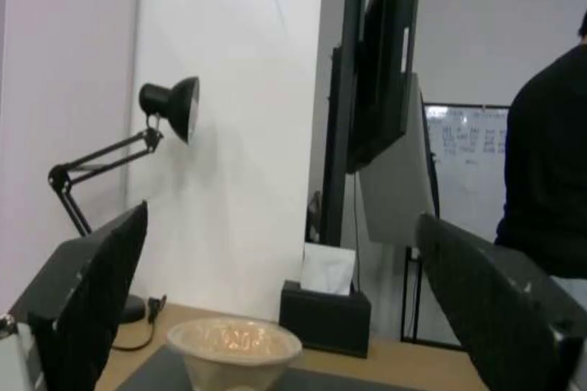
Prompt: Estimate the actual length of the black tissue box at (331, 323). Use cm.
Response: Approximately 19.5 centimeters.

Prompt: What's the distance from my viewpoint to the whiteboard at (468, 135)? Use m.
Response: The camera is 2.644 meters from the whiteboard at (468, 135).

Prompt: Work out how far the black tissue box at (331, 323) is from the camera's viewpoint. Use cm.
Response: Close to 77.0 centimeters.

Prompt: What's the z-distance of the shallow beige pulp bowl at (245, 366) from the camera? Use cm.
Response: Approximately 49.6 centimeters.

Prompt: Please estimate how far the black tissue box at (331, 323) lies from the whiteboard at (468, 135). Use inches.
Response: I get 97.4 inches.

